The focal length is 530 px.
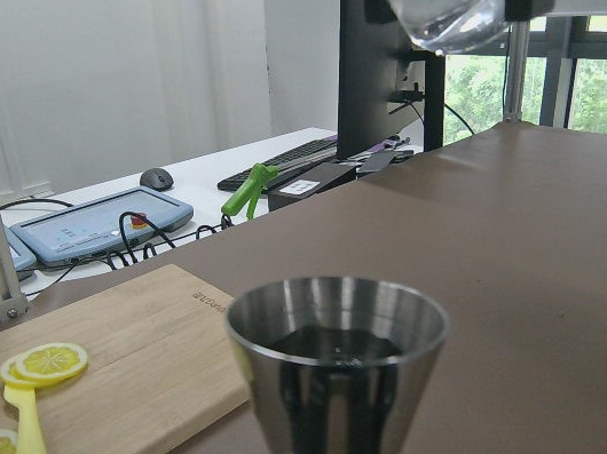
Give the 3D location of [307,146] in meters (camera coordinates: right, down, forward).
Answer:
(0.011, -0.223, 1.479)

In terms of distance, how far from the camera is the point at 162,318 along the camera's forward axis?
1.733 ft

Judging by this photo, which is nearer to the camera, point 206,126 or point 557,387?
point 557,387

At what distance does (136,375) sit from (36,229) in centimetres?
67.9

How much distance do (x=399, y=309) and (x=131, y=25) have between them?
281.8cm

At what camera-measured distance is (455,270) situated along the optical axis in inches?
25.06

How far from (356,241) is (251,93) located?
1933 millimetres

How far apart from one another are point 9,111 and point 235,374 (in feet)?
7.586

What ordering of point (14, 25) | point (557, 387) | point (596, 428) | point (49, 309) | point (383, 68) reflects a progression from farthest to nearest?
point (14, 25)
point (383, 68)
point (49, 309)
point (557, 387)
point (596, 428)

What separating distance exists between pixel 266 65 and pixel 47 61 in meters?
0.988

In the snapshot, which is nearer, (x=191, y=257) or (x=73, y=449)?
(x=73, y=449)

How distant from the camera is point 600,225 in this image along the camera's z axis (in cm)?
73.9

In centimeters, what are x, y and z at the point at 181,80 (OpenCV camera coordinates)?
(-61.8, -74.3, 266.9)

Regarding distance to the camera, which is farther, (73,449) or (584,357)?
(584,357)

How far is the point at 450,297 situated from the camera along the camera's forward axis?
22.83 inches

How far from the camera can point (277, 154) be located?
1534 millimetres

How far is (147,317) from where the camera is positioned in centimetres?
53.1

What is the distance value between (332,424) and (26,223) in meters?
1.074

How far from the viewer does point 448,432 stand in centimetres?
40.3

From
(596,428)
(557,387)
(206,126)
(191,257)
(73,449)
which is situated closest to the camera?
(73,449)

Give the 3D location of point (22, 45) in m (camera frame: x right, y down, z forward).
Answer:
(-1.223, -0.793, 2.264)

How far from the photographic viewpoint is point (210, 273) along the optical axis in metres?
0.648

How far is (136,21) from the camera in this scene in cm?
261.3
